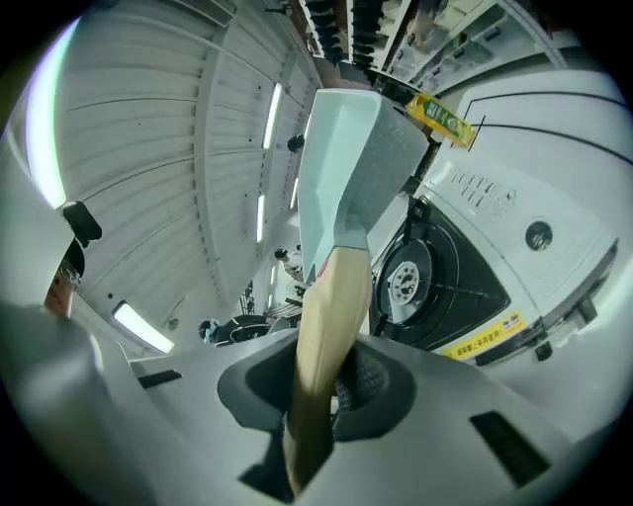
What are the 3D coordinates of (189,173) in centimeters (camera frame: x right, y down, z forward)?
(-181.1, -112.1, 153.0)

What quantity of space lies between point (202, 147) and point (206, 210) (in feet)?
3.029

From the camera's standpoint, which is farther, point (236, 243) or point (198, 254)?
point (236, 243)

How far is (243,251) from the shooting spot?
405.1 centimetres

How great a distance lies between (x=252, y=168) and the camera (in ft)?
9.943

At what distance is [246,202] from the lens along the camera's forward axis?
132.97 inches

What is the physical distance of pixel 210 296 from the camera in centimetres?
294.7

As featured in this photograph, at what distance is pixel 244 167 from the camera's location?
274.7 centimetres

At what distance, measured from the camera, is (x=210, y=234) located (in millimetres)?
2223

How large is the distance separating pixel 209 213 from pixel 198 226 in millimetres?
363

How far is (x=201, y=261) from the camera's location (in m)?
2.401

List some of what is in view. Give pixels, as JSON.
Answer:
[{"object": "handle", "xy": [327, 325]}]

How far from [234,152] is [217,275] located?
99.42 inches

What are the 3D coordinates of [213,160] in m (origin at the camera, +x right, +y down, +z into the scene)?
(-1.705, -1.496, 1.857)

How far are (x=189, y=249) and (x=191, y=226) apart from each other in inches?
15.32

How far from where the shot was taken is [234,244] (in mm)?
3488

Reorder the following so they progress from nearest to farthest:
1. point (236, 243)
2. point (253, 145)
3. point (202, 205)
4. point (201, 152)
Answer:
1. point (201, 152)
2. point (202, 205)
3. point (253, 145)
4. point (236, 243)

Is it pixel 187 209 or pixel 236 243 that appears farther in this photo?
pixel 236 243
